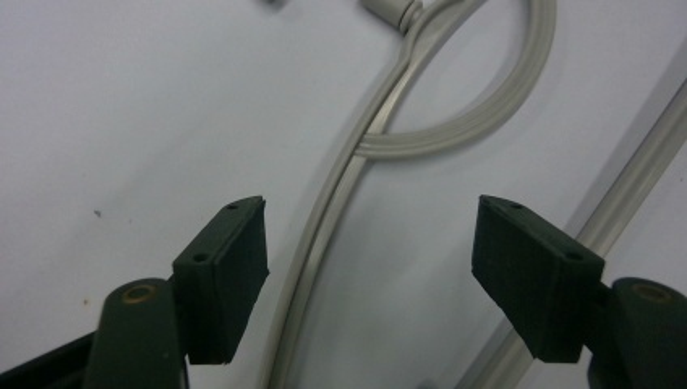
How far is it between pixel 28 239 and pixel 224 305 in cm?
12.6

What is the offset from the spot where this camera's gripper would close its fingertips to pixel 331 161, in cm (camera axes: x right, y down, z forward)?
(-1.5, -2.1, 3.1)

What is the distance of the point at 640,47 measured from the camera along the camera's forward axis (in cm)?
15.1

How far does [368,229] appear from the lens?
0.138 metres

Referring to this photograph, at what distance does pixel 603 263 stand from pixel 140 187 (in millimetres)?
155

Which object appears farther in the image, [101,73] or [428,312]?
[101,73]

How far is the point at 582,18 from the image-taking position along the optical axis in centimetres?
15.5

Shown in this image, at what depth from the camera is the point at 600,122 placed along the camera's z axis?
14.5cm

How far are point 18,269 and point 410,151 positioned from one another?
0.163 metres

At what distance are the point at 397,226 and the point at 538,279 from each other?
6.8 cm

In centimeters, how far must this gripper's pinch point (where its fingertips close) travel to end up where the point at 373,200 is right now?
2.7

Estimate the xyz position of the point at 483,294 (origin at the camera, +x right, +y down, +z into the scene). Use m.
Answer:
(0.053, 0.037, 0.132)

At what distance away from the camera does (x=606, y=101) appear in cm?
14.6

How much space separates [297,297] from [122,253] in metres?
0.072

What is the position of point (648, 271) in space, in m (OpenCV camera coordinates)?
(0.116, 0.029, 0.132)

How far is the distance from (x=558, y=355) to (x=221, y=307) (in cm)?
6.9

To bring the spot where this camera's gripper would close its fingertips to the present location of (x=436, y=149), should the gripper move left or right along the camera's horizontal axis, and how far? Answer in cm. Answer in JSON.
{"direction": "right", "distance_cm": 2.8}

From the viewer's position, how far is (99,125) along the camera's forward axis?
150mm

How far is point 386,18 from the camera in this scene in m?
0.154

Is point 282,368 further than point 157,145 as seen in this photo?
No

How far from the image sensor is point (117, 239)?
0.139 meters

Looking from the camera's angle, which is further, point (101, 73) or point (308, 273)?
point (101, 73)

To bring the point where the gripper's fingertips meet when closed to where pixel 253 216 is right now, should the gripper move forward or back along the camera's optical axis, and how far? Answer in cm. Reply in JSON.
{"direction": "back", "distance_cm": 2.7}

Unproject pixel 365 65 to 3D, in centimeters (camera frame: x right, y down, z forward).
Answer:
(0.9, -5.6, 15.3)

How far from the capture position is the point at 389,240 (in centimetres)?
13.7
